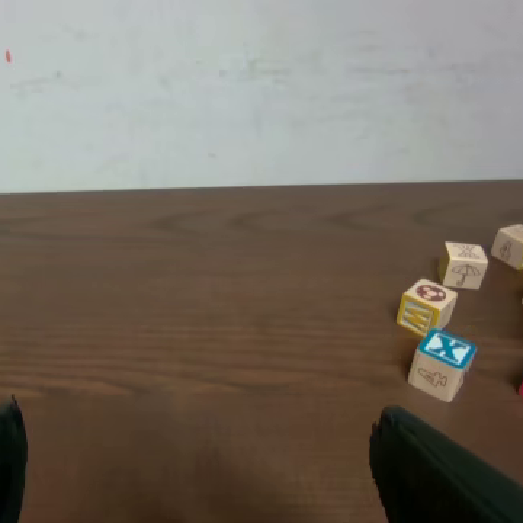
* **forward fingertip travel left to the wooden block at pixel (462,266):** 11.2 inches
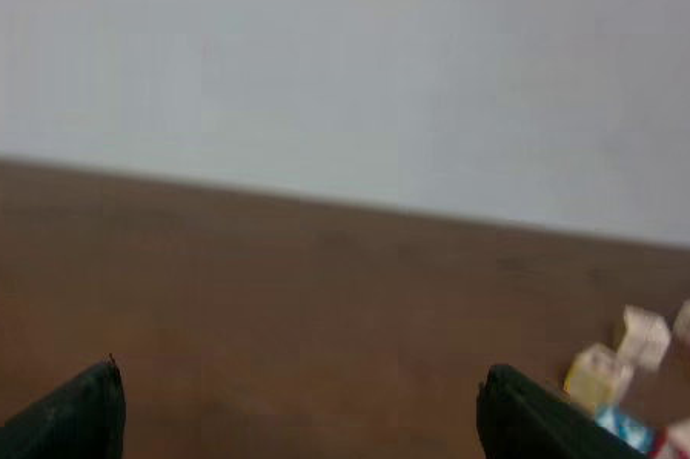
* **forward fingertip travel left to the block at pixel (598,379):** 7.5 inches
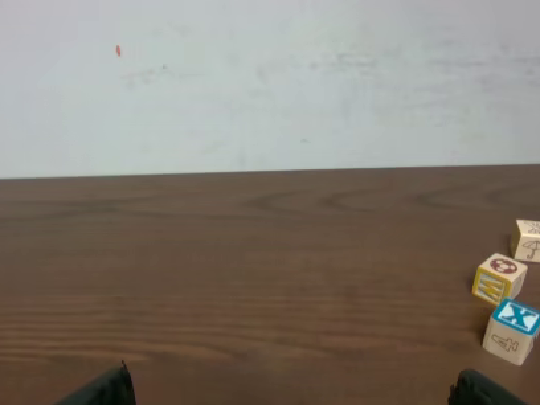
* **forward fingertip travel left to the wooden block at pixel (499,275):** 8.9 inches
